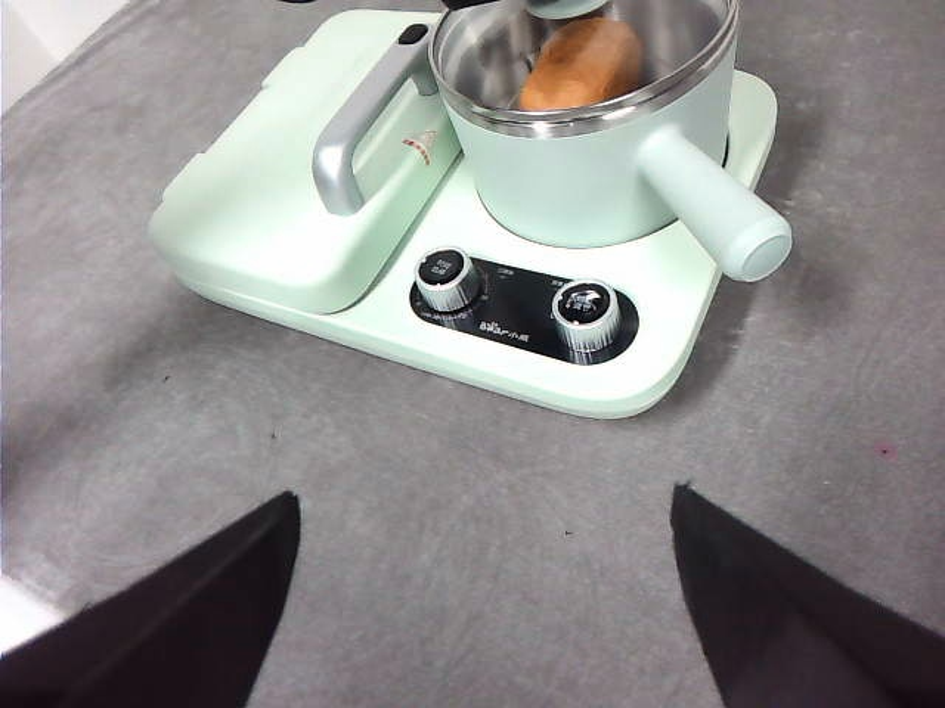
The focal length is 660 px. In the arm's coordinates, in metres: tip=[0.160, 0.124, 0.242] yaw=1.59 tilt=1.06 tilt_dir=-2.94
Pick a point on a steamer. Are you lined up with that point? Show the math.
Steamer: at (591, 164)
Going straight down, the gripper lands: below the image
Error right in the image ≈ 0.022 m
Error up in the image ≈ 0.217 m
Image right, in the arm's axes = (cos(yaw), sin(yaw)) = (cos(1.59), sin(1.59)) = (-0.019, 1.000)
Image up, in the arm's axes = (-sin(yaw), cos(yaw)) = (-1.000, -0.019)
Move = error right × image right + error up × image up = 0.022 × (-0.019, 1.000) + 0.217 × (-1.000, -0.019) = (-0.217, 0.018) m
Target = tip + move = (0.160, 0.124) + (-0.217, 0.018) = (-0.057, 0.142) m
Length of the move = √((-0.217)² + 0.018²) = 0.218 m
Lined up (within 0.02 m)? 0.218 ≥ 0.02, so no
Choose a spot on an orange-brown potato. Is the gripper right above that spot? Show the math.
Orange-brown potato: at (585, 64)
Going straight down, the gripper lands: below the image
Error right in the image ≈ 0.027 m
Error up in the image ≈ 0.269 m
Image right, in the arm's axes = (cos(yaw), sin(yaw)) = (cos(1.59), sin(1.59)) = (-0.019, 1.000)
Image up, in the arm's axes = (-sin(yaw), cos(yaw)) = (-1.000, -0.019)
Move = error right × image right + error up × image up = 0.027 × (-0.019, 1.000) + 0.269 × (-1.000, -0.019) = (-0.270, 0.022) m
Target = tip + move = (0.160, 0.124) + (-0.270, 0.022) = (-0.110, 0.146) m
Length of the move = √((-0.270)² + 0.022²) = 0.271 m
Lined up (within 0.02 m)? 0.271 ≥ 0.02, so no
